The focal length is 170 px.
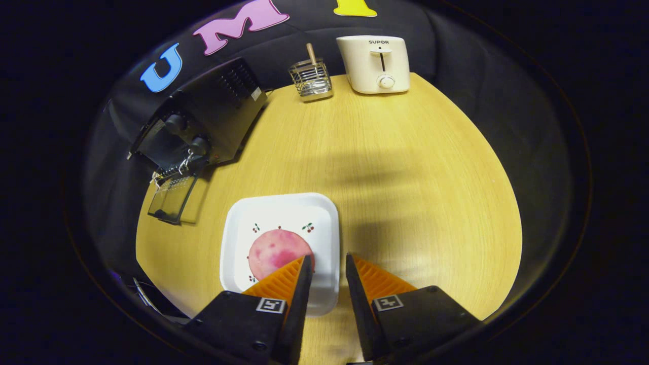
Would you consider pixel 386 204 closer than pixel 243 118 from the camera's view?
Yes

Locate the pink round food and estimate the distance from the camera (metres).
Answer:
(276, 251), 0.168 metres

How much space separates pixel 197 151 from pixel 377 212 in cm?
28.6

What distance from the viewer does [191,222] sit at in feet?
0.78

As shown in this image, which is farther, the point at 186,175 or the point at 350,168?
the point at 186,175

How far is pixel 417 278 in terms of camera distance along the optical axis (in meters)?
0.13

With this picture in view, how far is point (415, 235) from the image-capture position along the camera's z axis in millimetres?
148

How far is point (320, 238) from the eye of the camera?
0.17m

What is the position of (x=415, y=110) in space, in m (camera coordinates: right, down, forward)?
(0.148, -0.155, 0.228)

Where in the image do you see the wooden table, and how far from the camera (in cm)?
(405, 168), 18.7 cm

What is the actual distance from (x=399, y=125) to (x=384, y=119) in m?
0.03

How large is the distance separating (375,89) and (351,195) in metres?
0.24

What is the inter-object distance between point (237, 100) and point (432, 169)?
362 millimetres

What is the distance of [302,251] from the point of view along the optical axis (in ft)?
0.54

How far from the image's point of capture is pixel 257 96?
31.2cm

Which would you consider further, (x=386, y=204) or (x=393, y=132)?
(x=393, y=132)

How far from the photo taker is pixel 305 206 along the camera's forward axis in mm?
191

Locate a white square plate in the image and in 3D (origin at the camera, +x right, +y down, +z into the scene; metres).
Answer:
(238, 238), at (-0.124, 0.077, 0.194)

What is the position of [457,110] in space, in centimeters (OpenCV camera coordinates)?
(24.1, -17.0, 20.7)

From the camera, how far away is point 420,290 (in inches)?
2.61

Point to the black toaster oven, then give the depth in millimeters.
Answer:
[213, 111], 193 millimeters
